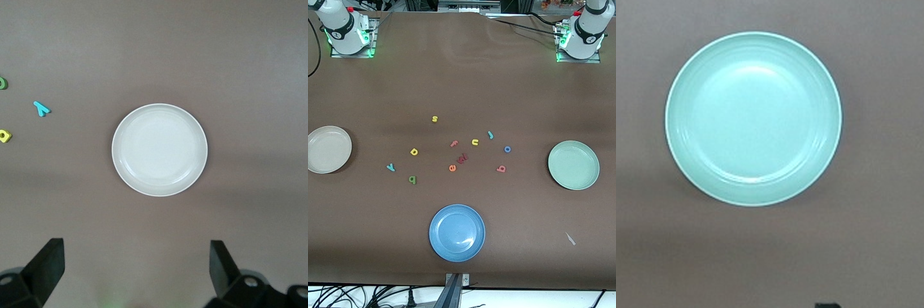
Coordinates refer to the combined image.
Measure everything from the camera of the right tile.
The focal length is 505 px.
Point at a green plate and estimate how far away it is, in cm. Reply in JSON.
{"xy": [754, 120], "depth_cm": 58.5}
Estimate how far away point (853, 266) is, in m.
0.612
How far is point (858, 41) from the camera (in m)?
0.581
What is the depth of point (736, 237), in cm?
60.8
